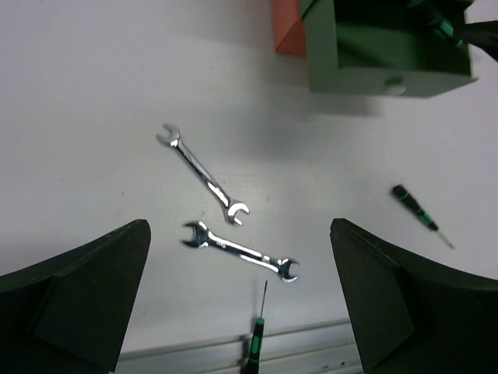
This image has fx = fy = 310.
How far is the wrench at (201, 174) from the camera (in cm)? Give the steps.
Real size: about 12.2 cm
Opposite edges: (167, 136), (236, 213)
Apparent size = sqrt((236 - 167)^2 + (213 - 136)^2) = 103 px
Depth = focal length * real size / apparent size = 310 * 12.2 / 103 = 36.7 cm
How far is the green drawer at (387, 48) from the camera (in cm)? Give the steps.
Real size: about 18.1 cm
Opposite edges: (306, 48), (467, 48)
Apparent size = 467 - 306 = 161 px
Depth = focal length * real size / apparent size = 310 * 18.1 / 161 = 34.9 cm
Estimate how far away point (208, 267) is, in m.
0.355
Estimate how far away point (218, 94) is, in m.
0.385
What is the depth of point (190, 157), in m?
0.362
